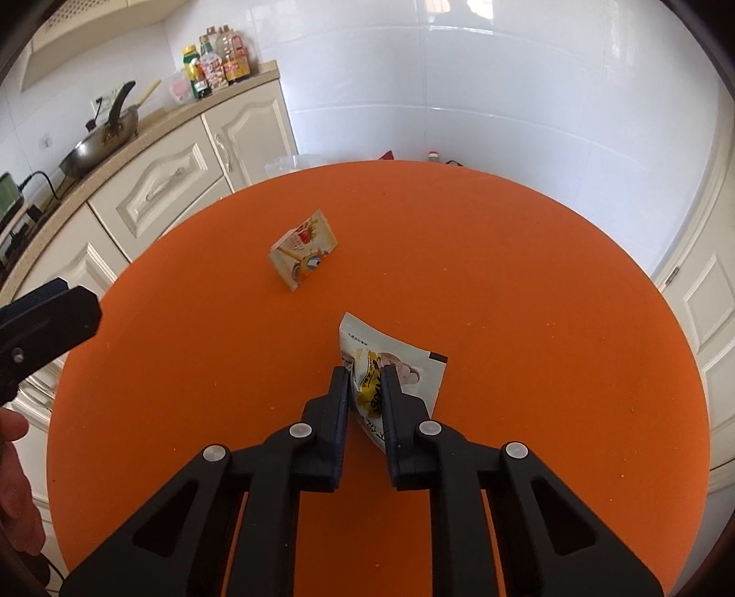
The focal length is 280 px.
how far is the small printed snack packet from the camera along each axis (x right, y down, z forward)? give three numbers in cm. (-3.8, -3.4, 18.0)
